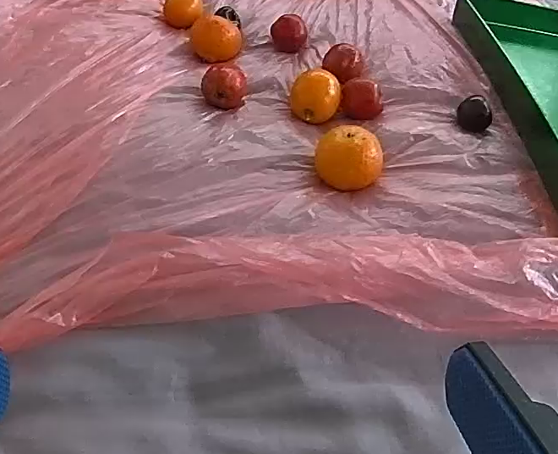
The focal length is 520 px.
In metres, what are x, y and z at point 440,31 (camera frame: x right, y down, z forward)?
(0.160, -0.184, 0.459)

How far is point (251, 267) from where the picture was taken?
0.265 meters

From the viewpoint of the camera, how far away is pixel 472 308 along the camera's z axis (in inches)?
10.51

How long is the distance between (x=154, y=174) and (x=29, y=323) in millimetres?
125

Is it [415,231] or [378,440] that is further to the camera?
[415,231]

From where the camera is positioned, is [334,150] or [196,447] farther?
[334,150]

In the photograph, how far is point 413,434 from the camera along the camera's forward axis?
0.230 metres

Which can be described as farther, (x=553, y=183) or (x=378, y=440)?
(x=553, y=183)

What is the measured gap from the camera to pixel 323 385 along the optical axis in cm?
24.6

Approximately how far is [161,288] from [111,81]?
200mm

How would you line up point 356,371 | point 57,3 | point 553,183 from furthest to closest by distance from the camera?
1. point 57,3
2. point 553,183
3. point 356,371

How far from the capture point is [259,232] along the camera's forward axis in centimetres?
30.0

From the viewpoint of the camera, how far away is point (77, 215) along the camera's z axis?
298 mm

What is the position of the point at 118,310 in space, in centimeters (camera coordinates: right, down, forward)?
(-8.3, 4.4, 26.0)

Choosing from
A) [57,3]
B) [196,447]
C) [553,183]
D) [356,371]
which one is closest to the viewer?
[196,447]

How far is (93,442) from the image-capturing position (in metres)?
0.222

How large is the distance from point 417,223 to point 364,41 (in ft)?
0.682

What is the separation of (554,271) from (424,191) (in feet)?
0.328

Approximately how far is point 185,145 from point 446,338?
20.6 cm

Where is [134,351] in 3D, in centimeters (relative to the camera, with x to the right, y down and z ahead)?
(-7.3, 6.4, 25.3)

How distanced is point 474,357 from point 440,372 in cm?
15.8

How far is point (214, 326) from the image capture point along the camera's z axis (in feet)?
0.861

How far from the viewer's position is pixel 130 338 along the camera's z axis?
0.843 ft
